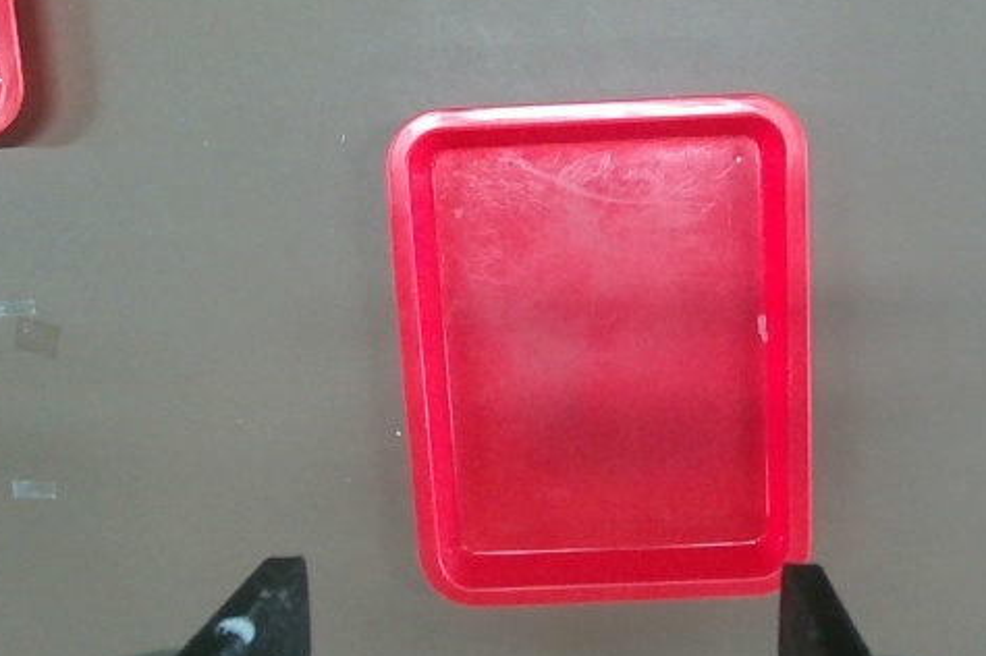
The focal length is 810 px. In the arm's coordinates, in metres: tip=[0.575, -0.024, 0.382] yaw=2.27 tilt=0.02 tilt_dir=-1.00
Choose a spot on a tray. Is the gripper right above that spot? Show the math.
Tray: pixel (600, 347)
Spot straight below the gripper: (596, 310)
Gap right in the image ≈ 0.003 m
Gap up in the image ≈ -0.026 m
Image right, in the arm's axes = (cos(yaw), sin(yaw)) = (cos(2.27), sin(2.27)) = (-0.644, 0.765)
Image up, in the arm's axes = (-sin(yaw), cos(yaw)) = (-0.765, -0.644)
Move = gap right * image right + gap up * image up = 0.003 * (-0.644, 0.765) + (-0.026) * (-0.765, -0.644) = (0.018, 0.019) m
New position = tip + move = (0.575, -0.024) + (0.018, 0.019) = (0.593, -0.005) m
Distance to move = sqrt(0.018^2 + 0.019^2) = 0.026 m
Lined up (within 0.02 m)? 0.026 >= 0.02, so no
